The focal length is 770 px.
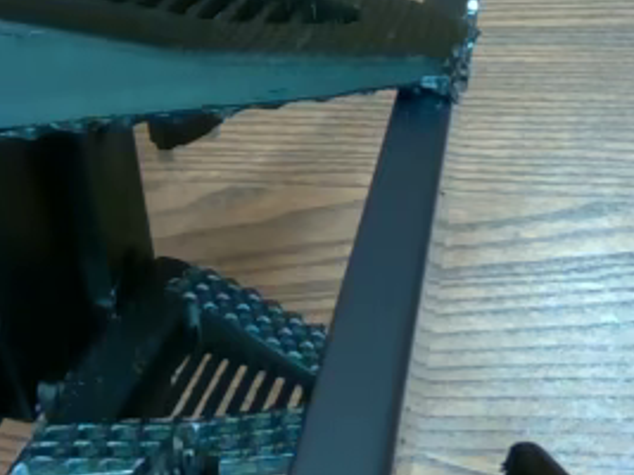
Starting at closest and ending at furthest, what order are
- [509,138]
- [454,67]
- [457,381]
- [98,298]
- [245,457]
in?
[454,67], [245,457], [98,298], [457,381], [509,138]

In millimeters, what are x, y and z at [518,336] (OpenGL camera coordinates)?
(91, -44, -345)

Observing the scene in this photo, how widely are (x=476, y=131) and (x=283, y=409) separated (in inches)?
9.92

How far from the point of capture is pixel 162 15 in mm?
98

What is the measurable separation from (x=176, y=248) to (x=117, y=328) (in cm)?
22.6

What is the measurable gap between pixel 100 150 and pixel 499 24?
282 mm

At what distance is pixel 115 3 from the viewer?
9.8cm

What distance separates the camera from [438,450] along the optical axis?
0.34 metres

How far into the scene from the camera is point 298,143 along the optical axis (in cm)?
39.8

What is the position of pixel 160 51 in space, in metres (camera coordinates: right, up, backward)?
(-0.019, 0.023, -0.095)

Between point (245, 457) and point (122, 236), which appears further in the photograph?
point (122, 236)

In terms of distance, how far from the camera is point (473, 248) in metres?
0.36

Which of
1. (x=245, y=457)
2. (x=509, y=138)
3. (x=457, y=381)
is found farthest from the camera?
(x=509, y=138)

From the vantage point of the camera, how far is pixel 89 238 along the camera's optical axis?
0.555 feet

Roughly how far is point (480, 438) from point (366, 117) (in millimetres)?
165

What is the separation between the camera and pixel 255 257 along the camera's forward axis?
38.5 cm

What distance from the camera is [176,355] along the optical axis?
0.570 ft

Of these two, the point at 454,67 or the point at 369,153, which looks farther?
the point at 369,153

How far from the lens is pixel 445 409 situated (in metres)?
0.34

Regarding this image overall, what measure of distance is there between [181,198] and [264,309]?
238 millimetres

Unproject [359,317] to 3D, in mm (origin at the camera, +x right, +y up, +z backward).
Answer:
(4, -7, -73)

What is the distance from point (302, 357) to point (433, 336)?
19.9 centimetres

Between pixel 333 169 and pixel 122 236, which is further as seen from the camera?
pixel 333 169
